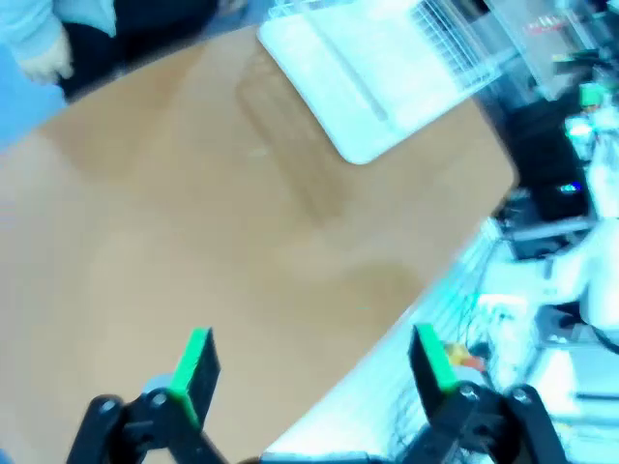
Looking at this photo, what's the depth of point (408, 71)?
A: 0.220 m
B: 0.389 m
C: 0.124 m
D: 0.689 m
D: 0.689 m
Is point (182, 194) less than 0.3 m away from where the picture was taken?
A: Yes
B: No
B: No
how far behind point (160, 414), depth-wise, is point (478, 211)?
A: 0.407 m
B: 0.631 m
B: 0.631 m
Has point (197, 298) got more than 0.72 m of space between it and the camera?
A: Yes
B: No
B: No
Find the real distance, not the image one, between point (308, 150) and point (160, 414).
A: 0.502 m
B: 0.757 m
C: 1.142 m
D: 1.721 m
A: 0.502 m
